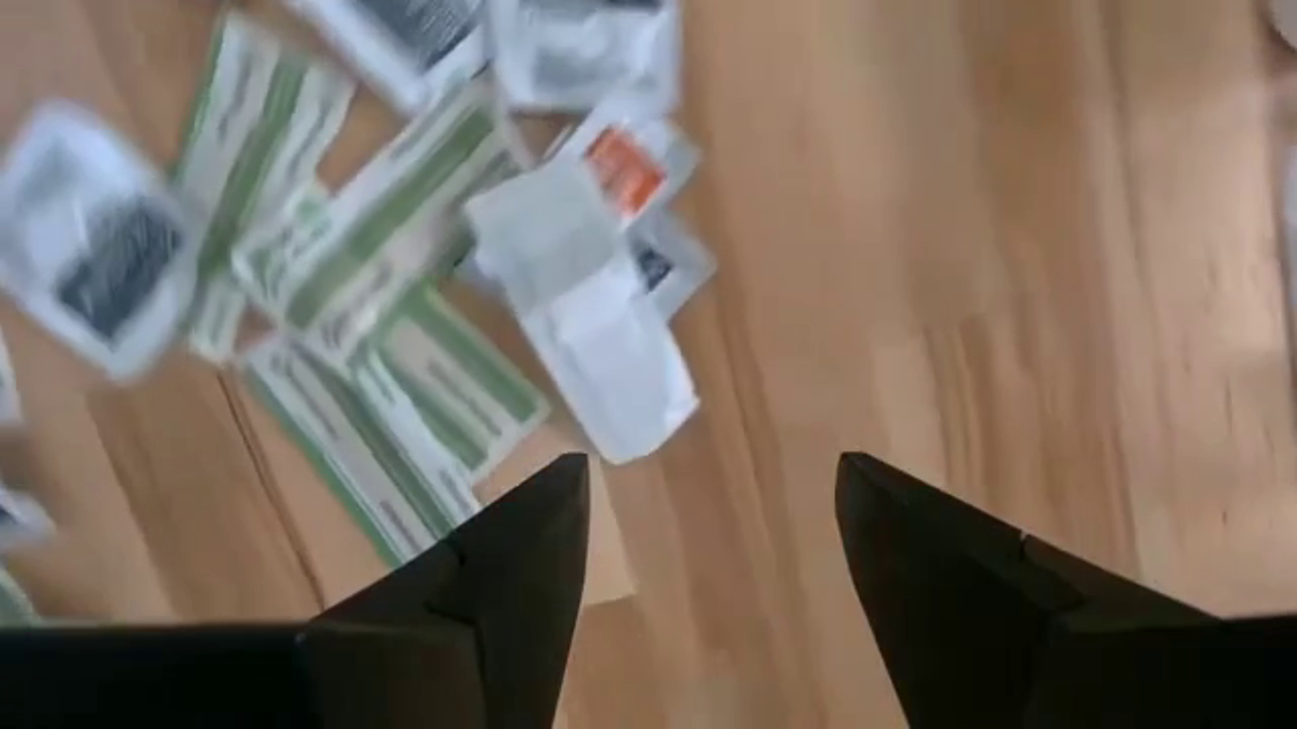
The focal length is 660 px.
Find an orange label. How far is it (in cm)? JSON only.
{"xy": [629, 173], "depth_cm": 18.1}
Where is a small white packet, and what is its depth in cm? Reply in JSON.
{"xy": [412, 41], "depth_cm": 17.0}
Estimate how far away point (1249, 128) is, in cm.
19.8
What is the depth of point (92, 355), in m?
0.171
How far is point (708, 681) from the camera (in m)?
0.206
